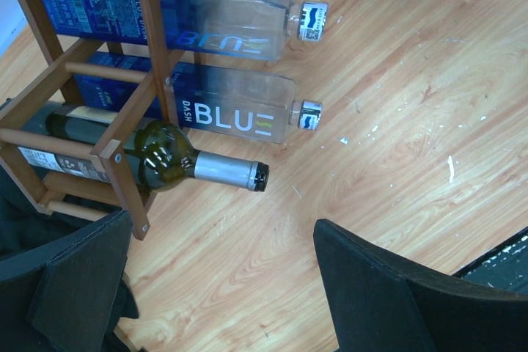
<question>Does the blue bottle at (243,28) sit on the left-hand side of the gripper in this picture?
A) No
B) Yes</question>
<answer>A</answer>
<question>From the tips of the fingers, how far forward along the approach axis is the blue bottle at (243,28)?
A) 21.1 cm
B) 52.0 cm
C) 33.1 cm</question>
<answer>A</answer>
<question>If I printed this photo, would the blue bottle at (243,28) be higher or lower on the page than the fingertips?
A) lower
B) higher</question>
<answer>B</answer>
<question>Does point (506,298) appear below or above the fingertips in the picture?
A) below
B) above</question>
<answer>A</answer>
